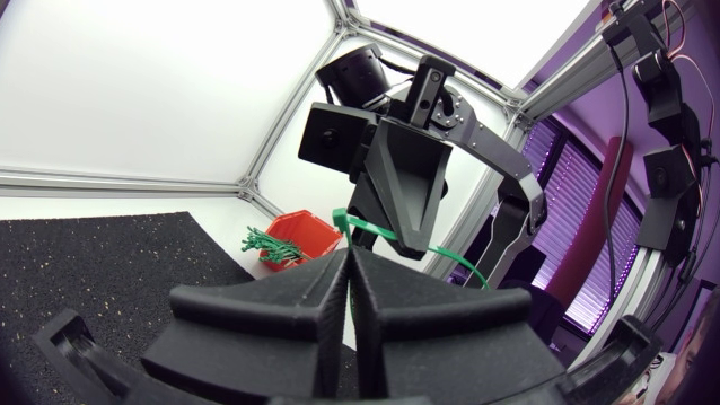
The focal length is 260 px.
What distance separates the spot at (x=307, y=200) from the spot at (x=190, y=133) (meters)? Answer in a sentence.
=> My estimate is 0.455 meters.
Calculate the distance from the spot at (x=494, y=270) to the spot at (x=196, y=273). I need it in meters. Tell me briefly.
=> Somewhere around 0.507 meters.
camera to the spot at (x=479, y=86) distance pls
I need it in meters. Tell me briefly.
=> 0.725 meters or so.
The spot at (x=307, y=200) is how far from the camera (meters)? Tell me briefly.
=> Approximately 0.878 meters.
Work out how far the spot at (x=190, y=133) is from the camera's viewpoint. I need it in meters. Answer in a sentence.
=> The spot at (x=190, y=133) sits about 0.548 meters away.
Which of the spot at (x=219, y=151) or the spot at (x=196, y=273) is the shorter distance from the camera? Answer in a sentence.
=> Pretty sure it's the spot at (x=196, y=273).
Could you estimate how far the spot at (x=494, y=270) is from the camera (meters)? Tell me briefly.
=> Estimated at 0.356 meters.
